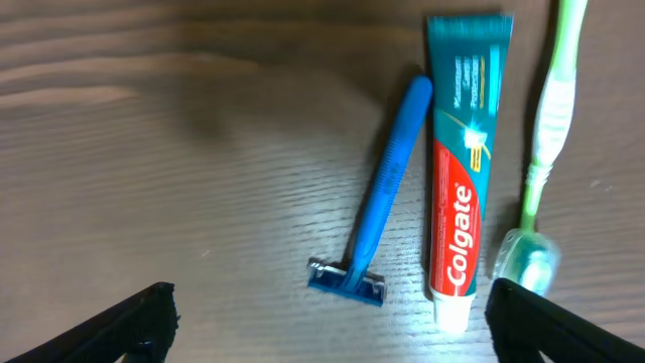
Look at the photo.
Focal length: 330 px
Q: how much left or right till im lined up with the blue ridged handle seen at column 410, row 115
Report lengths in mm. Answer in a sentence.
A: Centering the tool tip on the blue ridged handle seen at column 410, row 115 calls for a sideways translation of 38 millimeters right.
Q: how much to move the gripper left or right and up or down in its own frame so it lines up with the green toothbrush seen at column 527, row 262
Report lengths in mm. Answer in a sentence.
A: The alignment correction needed for the green toothbrush seen at column 527, row 262 in the gripper's own frame is 93 millimeters right and 26 millimeters down.
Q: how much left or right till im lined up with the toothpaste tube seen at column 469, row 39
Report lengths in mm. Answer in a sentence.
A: Centering the tool tip on the toothpaste tube seen at column 469, row 39 calls for a sideways translation of 60 millimeters right.
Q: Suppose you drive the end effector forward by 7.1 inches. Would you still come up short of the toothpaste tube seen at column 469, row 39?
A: No
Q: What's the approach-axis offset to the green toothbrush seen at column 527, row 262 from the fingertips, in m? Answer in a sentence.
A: The approach depth from the fingertips to the green toothbrush seen at column 527, row 262 is about 0.046 meters.
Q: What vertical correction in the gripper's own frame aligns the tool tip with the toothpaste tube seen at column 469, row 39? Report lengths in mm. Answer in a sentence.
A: The gripper's vertical error to the toothpaste tube seen at column 469, row 39, expressed in its own frame, is 66 millimeters up.
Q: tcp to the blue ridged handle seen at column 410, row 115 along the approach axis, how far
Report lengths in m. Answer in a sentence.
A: The axial distance from the jaws to the blue ridged handle seen at column 410, row 115 is 0.068 meters.
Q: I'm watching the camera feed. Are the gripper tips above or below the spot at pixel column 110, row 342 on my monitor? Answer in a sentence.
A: In the photo, the gripper tips are above the spot at pixel column 110, row 342.
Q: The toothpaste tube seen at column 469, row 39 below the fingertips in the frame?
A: No.
